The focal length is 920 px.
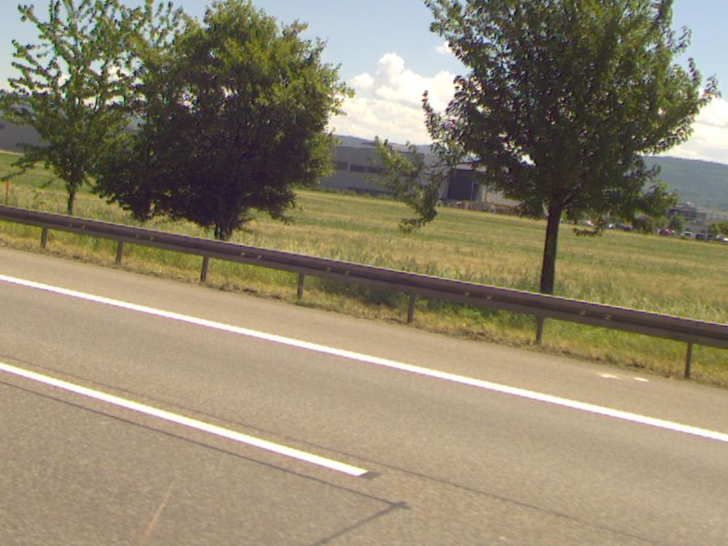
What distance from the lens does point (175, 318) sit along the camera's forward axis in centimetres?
1085

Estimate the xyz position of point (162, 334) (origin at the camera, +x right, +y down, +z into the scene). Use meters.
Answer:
(-2.09, 0.61, 9.49)

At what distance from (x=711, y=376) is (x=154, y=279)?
8.46m

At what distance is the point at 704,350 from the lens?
566 inches

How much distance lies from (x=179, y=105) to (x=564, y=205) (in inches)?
426

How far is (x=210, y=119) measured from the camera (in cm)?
2138

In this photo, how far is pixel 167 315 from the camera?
1142 centimetres

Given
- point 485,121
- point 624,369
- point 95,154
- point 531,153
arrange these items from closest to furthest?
point 624,369 < point 531,153 < point 485,121 < point 95,154

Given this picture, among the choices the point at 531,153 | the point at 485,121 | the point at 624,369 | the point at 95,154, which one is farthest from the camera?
the point at 95,154

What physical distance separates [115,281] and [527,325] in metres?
6.67

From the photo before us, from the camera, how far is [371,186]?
65.7 ft

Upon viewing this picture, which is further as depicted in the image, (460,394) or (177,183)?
(177,183)

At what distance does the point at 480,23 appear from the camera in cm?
1935

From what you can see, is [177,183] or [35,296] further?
[177,183]

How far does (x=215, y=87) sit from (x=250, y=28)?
5.52 ft

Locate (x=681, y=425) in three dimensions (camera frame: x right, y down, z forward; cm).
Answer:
(284, 130, 865)

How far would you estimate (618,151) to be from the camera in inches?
692

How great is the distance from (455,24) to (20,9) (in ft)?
39.9

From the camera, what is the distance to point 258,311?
41.6ft

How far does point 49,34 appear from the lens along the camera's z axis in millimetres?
23447

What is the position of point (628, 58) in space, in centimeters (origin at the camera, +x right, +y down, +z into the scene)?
(501, -395, 1771)

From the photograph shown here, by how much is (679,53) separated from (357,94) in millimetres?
7369
